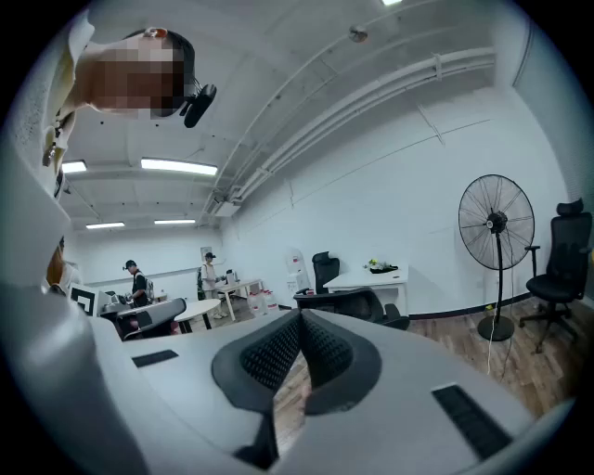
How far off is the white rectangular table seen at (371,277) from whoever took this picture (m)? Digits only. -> 1.50
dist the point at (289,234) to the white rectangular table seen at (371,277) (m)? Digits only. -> 1.91
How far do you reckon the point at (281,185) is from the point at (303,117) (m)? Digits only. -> 1.51
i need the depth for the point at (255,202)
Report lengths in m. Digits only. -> 3.87
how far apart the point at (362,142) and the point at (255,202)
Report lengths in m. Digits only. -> 3.04
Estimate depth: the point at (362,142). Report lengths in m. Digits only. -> 1.85
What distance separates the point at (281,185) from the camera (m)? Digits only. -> 3.12
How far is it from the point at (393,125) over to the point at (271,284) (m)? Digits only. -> 4.08
